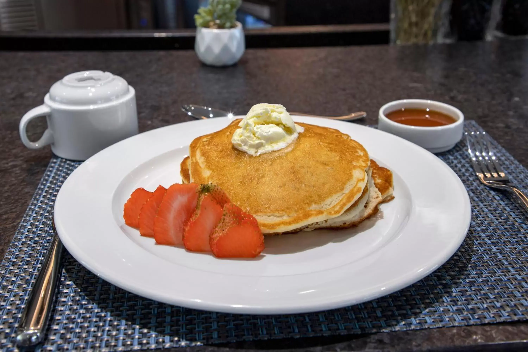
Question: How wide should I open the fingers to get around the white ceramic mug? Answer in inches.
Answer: Approx. 2.8 inches.

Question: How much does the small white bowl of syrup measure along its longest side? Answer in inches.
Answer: Approx. 3.2 inches.

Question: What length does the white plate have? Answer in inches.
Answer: Approx. 11.0 inches.

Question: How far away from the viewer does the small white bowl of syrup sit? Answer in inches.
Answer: Approx. 26.5 inches.

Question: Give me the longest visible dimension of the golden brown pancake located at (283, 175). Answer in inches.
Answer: Approx. 5.5 inches.

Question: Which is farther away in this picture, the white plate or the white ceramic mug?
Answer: The white ceramic mug.

